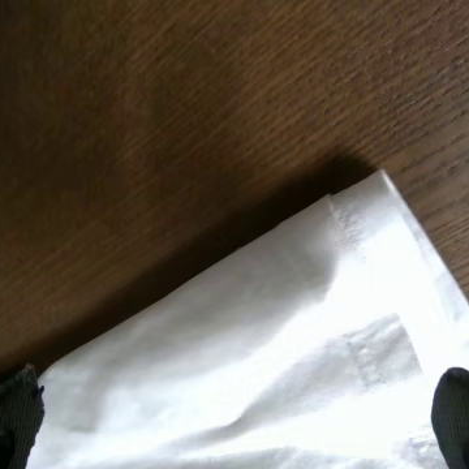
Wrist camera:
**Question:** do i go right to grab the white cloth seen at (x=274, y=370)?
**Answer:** yes

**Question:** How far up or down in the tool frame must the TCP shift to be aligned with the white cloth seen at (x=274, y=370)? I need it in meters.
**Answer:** down: 0.039 m

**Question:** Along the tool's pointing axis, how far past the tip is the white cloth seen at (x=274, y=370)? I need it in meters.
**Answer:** ~0.049 m

